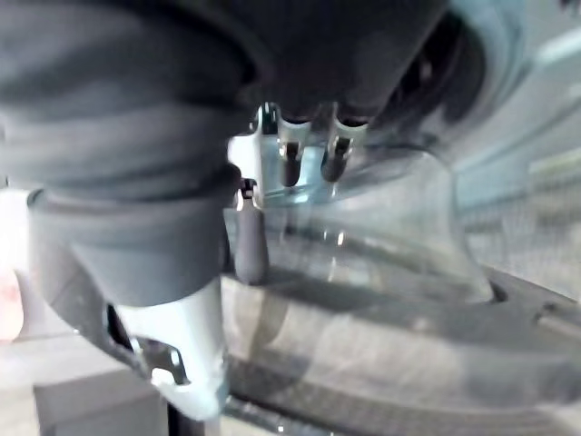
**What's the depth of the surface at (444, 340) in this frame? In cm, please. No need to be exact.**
9cm

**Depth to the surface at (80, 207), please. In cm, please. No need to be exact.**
4cm

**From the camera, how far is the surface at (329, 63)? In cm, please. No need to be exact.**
6cm

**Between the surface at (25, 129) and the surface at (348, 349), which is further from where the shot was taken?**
the surface at (348, 349)

